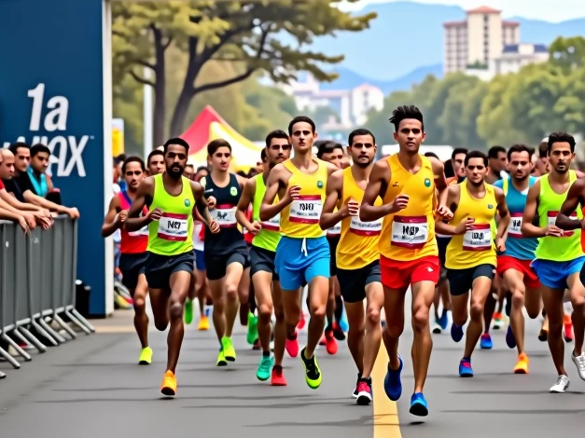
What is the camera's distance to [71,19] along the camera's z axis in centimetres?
2620

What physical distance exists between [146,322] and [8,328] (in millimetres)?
1498

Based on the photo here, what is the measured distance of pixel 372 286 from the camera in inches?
575

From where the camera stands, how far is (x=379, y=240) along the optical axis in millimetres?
14394

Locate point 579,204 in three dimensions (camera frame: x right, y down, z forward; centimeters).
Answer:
(217, -11, 1501)

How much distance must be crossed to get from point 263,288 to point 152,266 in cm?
101

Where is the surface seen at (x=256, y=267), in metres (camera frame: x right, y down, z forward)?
(-0.32, 0.43, 17.43)

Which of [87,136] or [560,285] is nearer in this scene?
[560,285]

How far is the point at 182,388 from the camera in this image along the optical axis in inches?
641

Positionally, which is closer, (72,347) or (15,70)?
(72,347)

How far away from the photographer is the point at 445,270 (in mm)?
19689

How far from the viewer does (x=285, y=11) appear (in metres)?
69.2

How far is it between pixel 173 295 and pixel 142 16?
4986 cm

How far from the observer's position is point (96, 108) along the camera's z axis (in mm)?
26359

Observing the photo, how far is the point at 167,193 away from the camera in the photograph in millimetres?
17274

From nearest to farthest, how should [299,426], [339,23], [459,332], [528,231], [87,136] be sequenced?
[299,426] → [528,231] → [459,332] → [87,136] → [339,23]

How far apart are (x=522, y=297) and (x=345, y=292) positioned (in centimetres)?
346

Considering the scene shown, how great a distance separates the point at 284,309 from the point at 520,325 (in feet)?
8.18

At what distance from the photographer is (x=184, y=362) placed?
19.0 meters

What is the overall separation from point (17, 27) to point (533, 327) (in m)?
7.97

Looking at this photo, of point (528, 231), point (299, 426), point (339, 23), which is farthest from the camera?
point (339, 23)

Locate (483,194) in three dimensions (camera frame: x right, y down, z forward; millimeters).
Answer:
(1759, -229, 18328)

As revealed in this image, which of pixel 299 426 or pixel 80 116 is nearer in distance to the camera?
pixel 299 426
